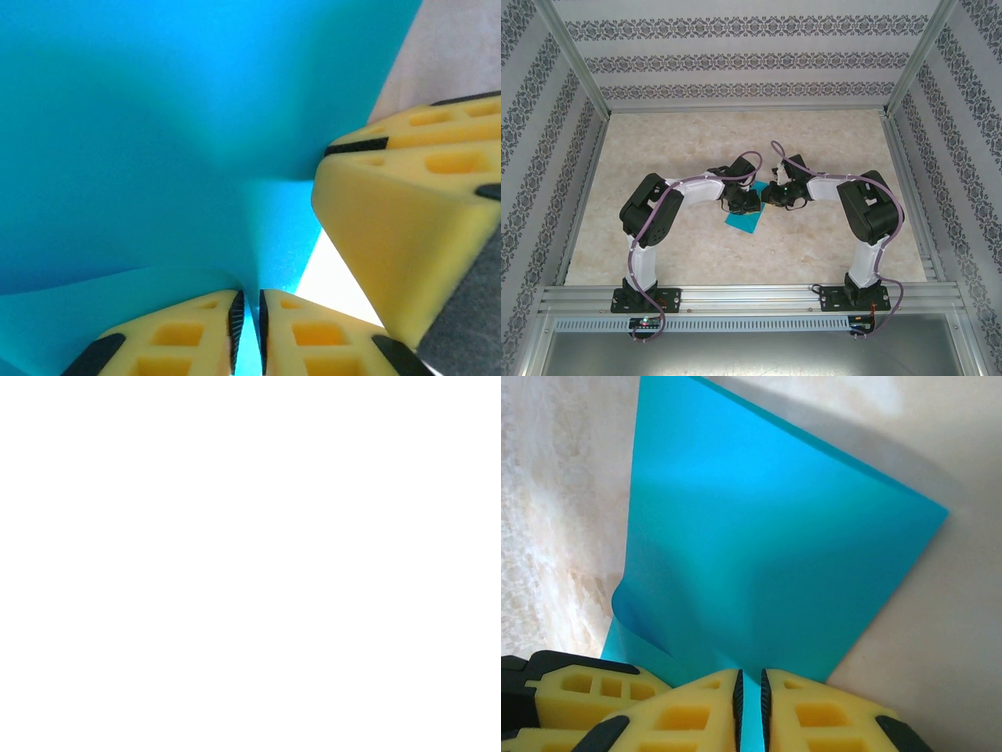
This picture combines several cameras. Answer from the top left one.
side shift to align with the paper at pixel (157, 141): left: 0.8 in
